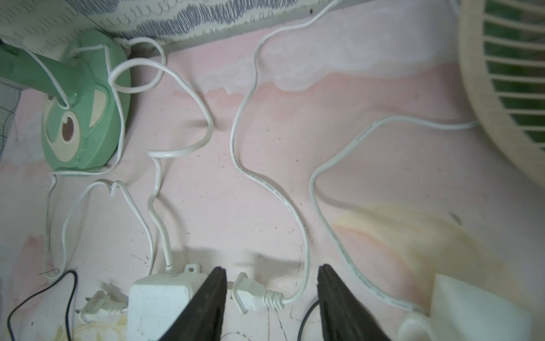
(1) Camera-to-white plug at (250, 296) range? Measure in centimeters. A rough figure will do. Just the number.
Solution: 16
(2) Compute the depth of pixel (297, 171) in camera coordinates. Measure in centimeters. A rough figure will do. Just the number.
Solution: 18
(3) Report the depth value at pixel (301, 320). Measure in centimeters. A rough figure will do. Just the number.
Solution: 15
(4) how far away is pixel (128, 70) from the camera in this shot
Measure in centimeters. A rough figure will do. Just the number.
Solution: 27
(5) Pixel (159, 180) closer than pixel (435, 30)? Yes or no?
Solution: no
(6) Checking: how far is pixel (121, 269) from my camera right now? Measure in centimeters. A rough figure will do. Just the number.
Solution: 23
